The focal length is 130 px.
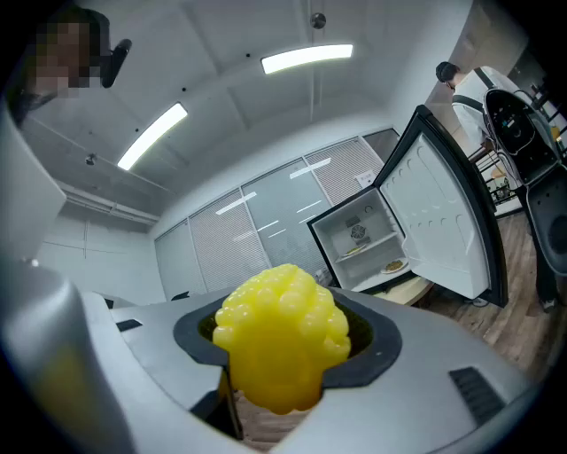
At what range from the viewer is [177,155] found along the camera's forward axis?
2.121 meters

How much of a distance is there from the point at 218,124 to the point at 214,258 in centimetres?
238.5

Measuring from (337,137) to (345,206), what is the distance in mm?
1943

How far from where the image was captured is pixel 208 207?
2.068m

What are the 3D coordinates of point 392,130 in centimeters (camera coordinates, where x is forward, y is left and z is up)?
(178.7, -203.1, 173.4)

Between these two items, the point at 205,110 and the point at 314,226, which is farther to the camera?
the point at 205,110

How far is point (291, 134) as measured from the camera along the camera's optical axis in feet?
6.776

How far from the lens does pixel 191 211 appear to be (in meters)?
2.090

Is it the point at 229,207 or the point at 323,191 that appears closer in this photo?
the point at 323,191

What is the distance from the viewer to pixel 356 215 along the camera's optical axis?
0.753 metres

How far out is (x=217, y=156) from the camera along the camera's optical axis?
2.256 metres

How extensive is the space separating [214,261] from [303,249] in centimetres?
132.7

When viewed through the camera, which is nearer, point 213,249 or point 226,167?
point 213,249

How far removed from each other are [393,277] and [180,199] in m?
3.192

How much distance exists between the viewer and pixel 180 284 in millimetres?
1892

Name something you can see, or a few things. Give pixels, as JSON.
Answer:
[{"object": "corn", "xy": [282, 341]}]

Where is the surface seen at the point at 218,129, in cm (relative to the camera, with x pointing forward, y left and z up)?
(210.7, 126.2, 179.4)

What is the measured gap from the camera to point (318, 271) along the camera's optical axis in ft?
3.221
